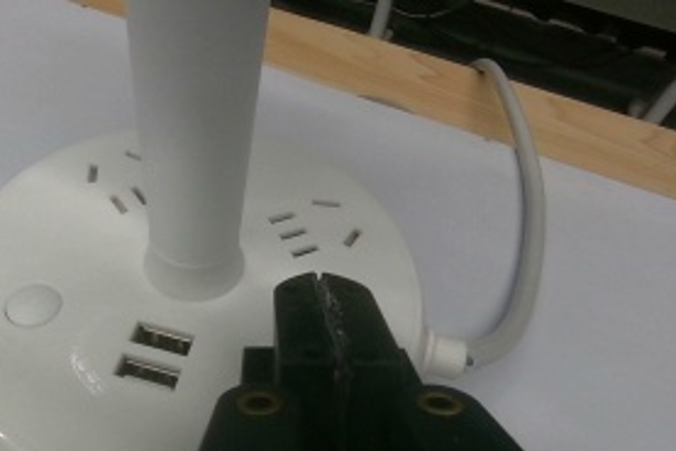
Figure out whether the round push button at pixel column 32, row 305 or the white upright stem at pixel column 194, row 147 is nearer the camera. The white upright stem
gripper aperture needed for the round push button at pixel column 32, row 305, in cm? Roughly 1.2 centimetres
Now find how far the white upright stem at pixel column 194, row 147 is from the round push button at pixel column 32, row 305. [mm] Roughly 55 millimetres
